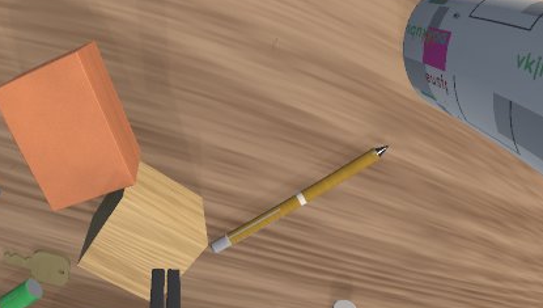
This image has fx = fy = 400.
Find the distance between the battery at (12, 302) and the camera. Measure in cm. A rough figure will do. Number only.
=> 19
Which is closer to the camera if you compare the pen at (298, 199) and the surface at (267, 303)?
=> pen at (298, 199)
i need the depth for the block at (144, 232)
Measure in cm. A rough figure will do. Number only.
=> 16
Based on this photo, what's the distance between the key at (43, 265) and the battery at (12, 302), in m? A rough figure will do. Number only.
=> 0.03
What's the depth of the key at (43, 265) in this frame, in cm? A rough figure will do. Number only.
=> 20
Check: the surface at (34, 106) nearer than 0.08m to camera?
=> Nope
